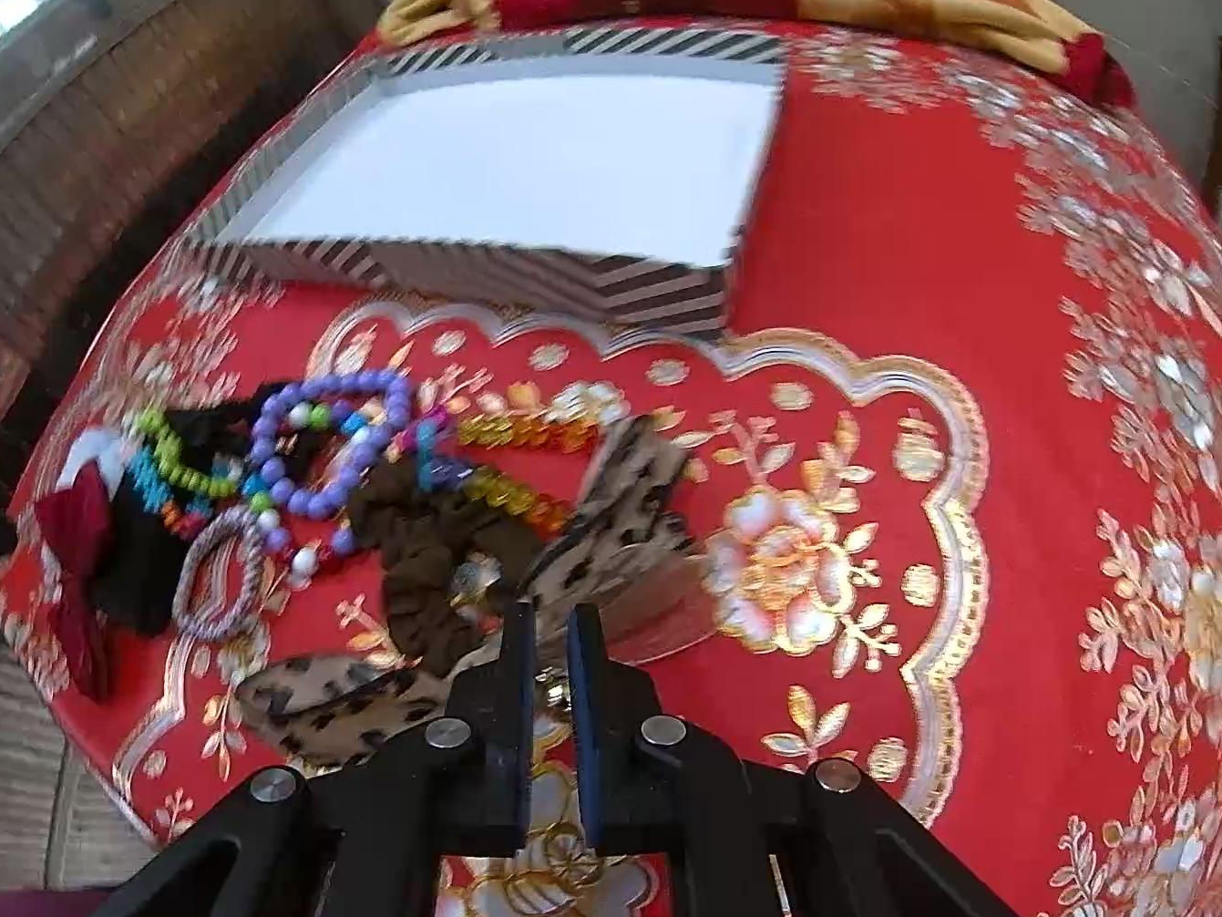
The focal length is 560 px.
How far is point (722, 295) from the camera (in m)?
0.17
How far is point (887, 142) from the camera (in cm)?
22.3
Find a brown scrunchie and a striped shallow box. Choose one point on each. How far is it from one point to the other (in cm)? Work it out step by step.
Brown scrunchie: at (424, 537), depth: about 16.7 cm
Striped shallow box: at (621, 290), depth: about 18.6 cm
Offset across the image: about 10.4 cm
Depth offset = 18.6 - 16.7 = 1.9 cm
Straight-line distance = sqrt(offset across the image^2 + depth offset^2) = sqrt(10.4^2 + 1.9^2) = 10.6 cm
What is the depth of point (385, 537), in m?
0.17
